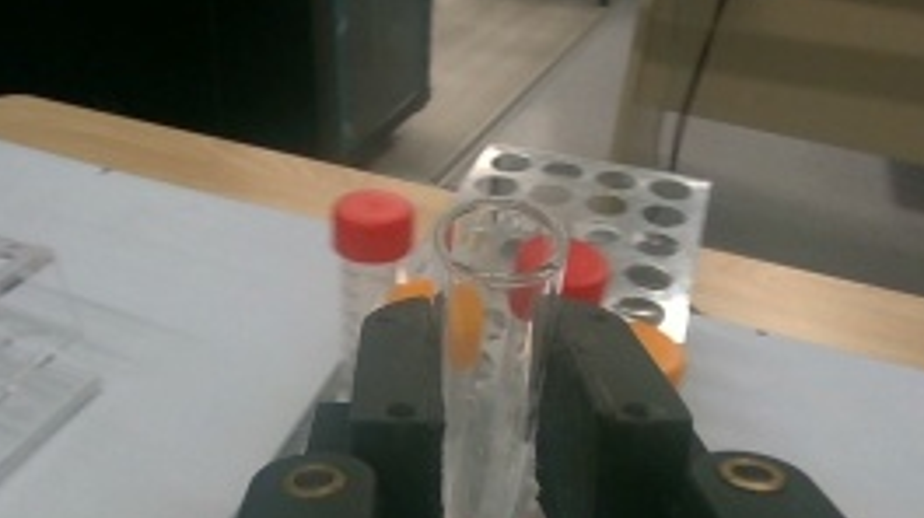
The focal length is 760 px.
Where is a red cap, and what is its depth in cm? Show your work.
Location: (376, 211)
Endpoints: (334, 225), (411, 225)
Span in the image = 411 - 334 = 77 px
Actual span: about 1.9 cm
Depth = focal length * actual span / span in the image = 760 * 1.9 / 77 = 18.8 cm
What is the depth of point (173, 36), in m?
1.336
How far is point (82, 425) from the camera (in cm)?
31.7
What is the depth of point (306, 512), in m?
0.069
